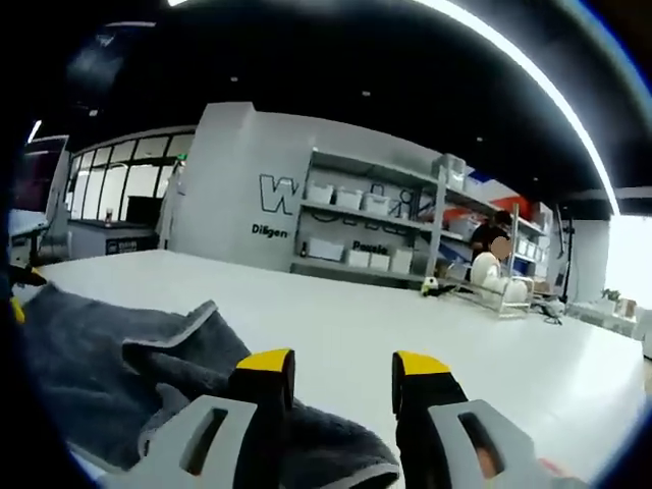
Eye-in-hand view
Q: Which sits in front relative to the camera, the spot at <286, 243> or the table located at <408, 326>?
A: table located at <408, 326>
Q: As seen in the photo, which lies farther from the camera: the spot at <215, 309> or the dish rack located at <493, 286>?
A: dish rack located at <493, 286>
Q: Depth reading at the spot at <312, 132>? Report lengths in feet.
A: 8.5
